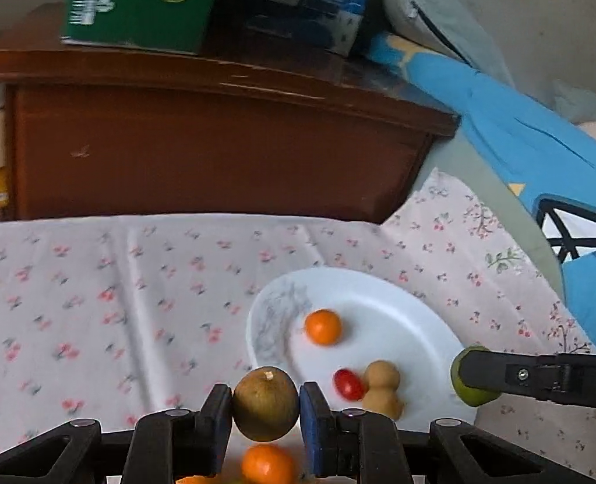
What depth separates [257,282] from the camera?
1.279 feet

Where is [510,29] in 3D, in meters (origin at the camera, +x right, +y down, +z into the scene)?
(0.518, -0.528, 0.879)

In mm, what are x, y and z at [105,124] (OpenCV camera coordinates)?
(-166, -106, 344)

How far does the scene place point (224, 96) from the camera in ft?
1.218

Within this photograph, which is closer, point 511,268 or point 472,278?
point 511,268

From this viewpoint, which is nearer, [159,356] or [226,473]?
[226,473]

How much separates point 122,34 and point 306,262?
0.905ft

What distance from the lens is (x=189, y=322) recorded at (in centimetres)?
32.5

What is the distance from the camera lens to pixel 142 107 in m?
0.349

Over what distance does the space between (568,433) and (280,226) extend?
1.214 ft

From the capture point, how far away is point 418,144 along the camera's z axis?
49.8cm

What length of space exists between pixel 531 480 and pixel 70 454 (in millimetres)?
90

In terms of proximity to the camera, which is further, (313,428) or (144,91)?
(144,91)

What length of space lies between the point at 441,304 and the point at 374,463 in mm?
404

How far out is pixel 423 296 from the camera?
456 millimetres

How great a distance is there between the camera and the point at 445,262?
47.7cm

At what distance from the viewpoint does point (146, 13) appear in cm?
29.3

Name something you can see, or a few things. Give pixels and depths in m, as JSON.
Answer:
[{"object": "brown fruit", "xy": [266, 405], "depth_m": 0.136}, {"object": "wooden cabinet", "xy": [211, 149], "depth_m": 0.403}, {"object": "cherry-print cloth", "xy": [36, 306], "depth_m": 0.287}, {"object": "lime", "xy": [469, 395], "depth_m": 0.194}]
